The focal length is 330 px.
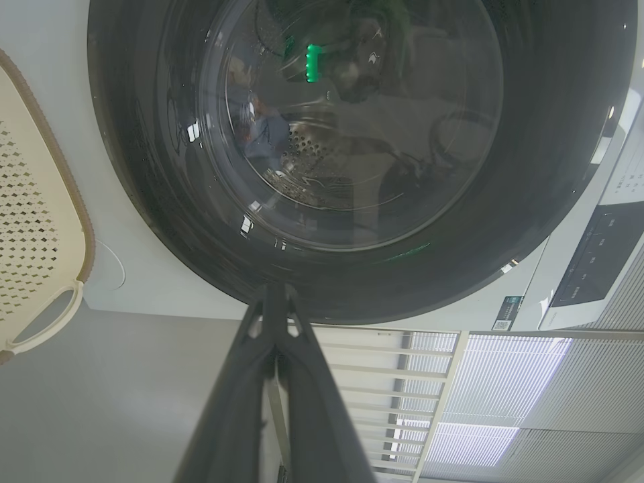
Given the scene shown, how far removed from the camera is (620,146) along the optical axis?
0.328 m

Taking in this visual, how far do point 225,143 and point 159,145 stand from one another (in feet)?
0.228

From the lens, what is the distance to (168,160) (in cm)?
31.3

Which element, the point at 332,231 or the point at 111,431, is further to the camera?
the point at 111,431

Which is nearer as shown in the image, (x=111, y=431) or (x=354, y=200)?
(x=354, y=200)

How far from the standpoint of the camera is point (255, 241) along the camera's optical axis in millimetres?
373

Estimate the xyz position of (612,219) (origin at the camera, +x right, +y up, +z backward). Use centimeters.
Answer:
(31.3, 2.4, -37.4)

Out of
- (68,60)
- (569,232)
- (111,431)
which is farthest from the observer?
(111,431)

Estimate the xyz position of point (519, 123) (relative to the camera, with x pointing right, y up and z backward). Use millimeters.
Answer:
(172, 103, -296)

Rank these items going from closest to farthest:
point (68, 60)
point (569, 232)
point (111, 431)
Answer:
point (68, 60) → point (569, 232) → point (111, 431)

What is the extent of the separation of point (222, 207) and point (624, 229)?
448 mm

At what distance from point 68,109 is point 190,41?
0.564 ft

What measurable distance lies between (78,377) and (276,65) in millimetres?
570

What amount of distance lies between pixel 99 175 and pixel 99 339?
1.125 feet

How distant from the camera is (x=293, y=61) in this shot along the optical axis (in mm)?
308

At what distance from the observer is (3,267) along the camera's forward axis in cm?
36.2

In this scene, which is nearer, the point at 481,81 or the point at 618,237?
the point at 481,81

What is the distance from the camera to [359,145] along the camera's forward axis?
1.144ft

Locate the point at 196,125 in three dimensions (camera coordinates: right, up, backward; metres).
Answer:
(-0.126, 0.117, -0.314)

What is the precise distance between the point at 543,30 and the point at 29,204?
54.5 centimetres

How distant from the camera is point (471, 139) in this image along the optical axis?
32.0 cm

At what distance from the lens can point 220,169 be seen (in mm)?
348

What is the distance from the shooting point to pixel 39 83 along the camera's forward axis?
303mm
